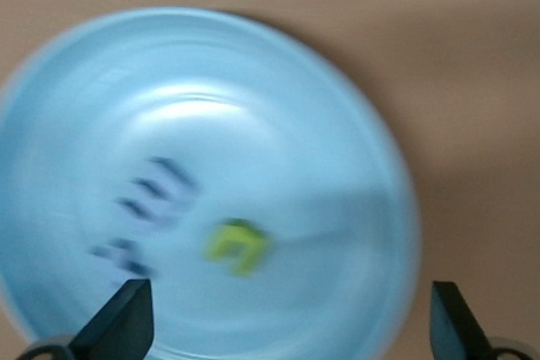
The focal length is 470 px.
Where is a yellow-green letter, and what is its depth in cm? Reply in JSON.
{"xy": [239, 244], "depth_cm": 22.4}
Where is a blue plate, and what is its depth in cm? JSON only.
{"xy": [329, 136], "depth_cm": 21.0}
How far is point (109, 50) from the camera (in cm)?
20.7
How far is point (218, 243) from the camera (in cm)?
22.0
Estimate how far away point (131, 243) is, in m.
0.235
